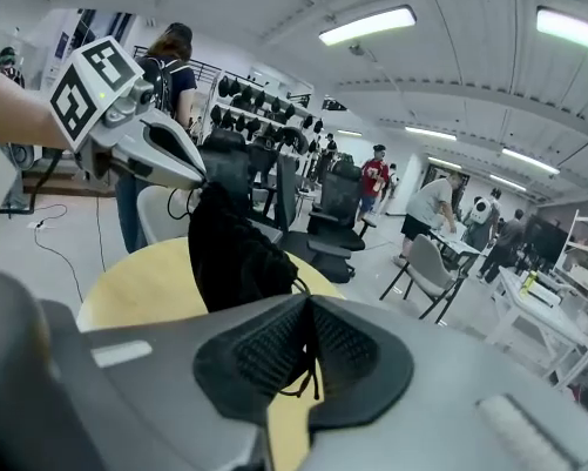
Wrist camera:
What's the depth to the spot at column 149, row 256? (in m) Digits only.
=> 0.41
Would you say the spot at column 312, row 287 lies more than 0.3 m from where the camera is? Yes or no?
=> yes
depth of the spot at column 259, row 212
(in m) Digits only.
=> 1.69
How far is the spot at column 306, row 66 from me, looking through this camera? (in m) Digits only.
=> 2.54
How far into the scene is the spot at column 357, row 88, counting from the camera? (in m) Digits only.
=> 2.69
